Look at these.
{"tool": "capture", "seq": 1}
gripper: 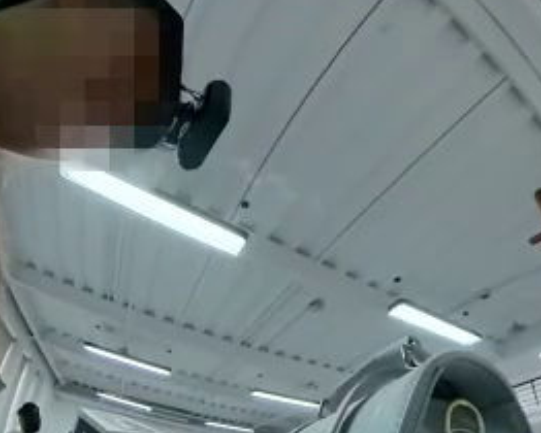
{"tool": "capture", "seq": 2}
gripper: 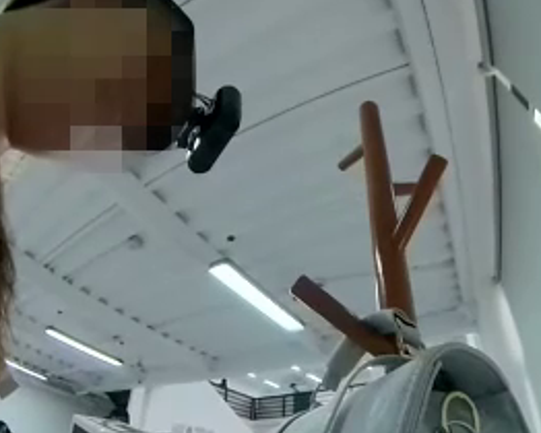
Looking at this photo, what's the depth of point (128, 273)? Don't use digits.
Three hundred eleven centimetres.

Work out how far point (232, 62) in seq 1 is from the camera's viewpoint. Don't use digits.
One hundred sixty-five centimetres.

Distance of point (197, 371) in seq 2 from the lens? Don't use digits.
Four hundred seventy-eight centimetres.

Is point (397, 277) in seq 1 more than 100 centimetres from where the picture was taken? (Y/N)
Y.

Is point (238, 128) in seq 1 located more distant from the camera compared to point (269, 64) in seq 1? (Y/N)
Y.

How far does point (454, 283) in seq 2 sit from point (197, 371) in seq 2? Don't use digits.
Four hundred sixteen centimetres.

